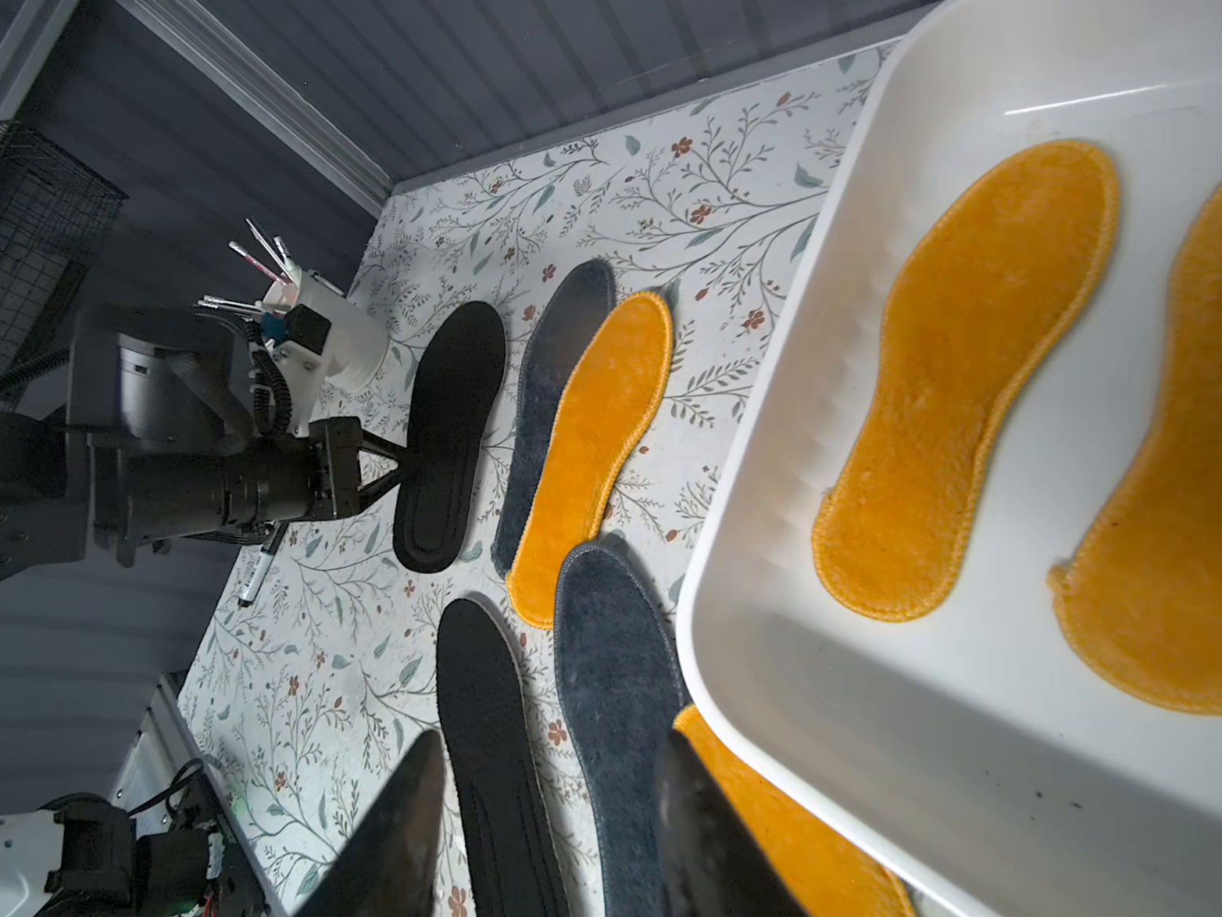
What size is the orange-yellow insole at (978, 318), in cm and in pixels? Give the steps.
Physical size ≈ 23.7 cm
Opposite edges: (842, 604), (1064, 140)
Size in pixels = √((1064 - 842)² + (604 - 140)²) = 514 px
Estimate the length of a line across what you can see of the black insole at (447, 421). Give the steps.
Physical size ≈ 25.2 cm
Opposite edges: (413, 570), (476, 302)
Size in pixels = √((476 - 413)² + (570 - 302)²) = 275 px
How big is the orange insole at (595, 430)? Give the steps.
Physical size ≈ 23.3 cm
Opposite edges: (511, 603), (660, 298)
Size in pixels = √((660 - 511)² + (603 - 298)²) = 339 px
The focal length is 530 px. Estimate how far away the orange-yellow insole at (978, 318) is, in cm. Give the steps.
Depth = focal length · physical size / size in pixels = 530 · 23.7 / 514 = 24.4 cm
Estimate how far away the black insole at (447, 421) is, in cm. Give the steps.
Depth = focal length · physical size / size in pixels = 530 · 25.2 / 275 = 48.6 cm
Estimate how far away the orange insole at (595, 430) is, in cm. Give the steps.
Depth = focal length · physical size / size in pixels = 530 · 23.3 / 339 = 36.4 cm
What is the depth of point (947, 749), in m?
0.22
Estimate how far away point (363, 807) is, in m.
0.42
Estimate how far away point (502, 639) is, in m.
0.38
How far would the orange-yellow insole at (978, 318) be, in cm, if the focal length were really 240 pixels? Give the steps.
Depth = focal length · physical size / size in pixels = 240 · 23.7 / 514 = 11.1 cm
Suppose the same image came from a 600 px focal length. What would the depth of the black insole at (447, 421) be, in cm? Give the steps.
Depth = focal length · physical size / size in pixels = 600 · 25.2 / 275 = 55.0 cm
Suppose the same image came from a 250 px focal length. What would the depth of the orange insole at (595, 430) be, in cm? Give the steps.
Depth = focal length · physical size / size in pixels = 250 · 23.3 / 339 = 17.2 cm
